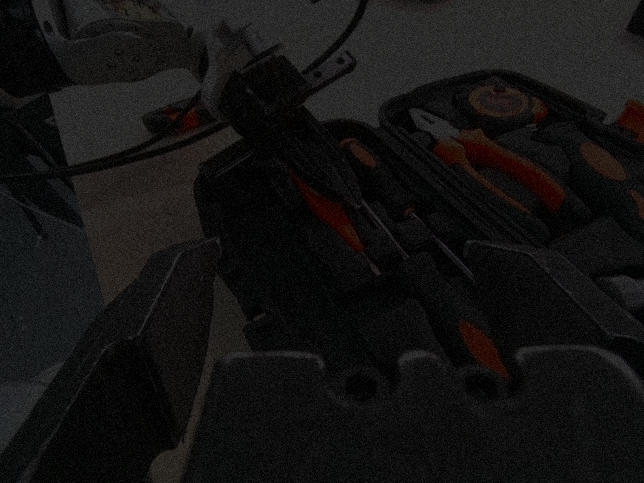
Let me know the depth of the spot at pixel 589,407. 5 centimetres.
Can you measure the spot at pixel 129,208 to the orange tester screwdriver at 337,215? 17 centimetres.
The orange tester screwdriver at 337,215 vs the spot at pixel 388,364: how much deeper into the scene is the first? 6 centimetres.
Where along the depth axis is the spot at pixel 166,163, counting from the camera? 35 centimetres.
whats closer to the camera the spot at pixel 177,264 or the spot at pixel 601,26 The spot at pixel 177,264.
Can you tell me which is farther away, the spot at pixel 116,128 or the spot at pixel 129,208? The spot at pixel 116,128.
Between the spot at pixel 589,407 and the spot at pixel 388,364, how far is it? 14 centimetres.
